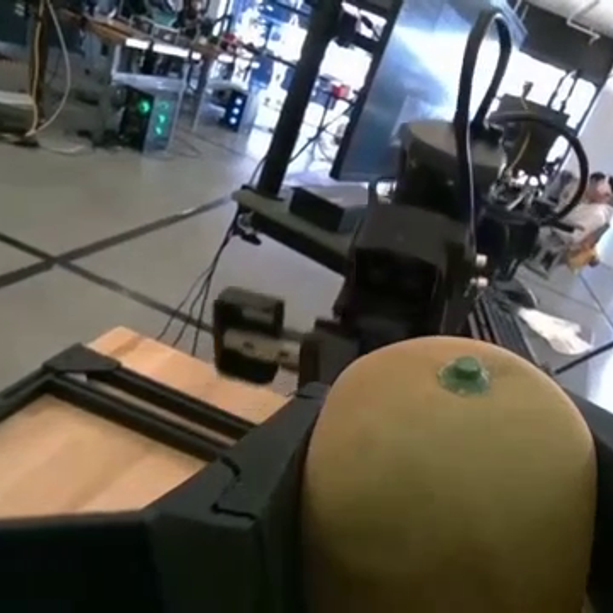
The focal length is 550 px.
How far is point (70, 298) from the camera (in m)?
2.353
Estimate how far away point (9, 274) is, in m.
2.326
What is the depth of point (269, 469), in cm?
7.2
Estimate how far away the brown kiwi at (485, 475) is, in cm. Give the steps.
Actual span ≈ 4.1 cm
Opposite edges: (305, 475), (596, 475)
Span in the image = 596 - 305 = 291 px
Depth = focal length · actual span / span in the image = 550 · 4.1 / 291 = 7.7 cm
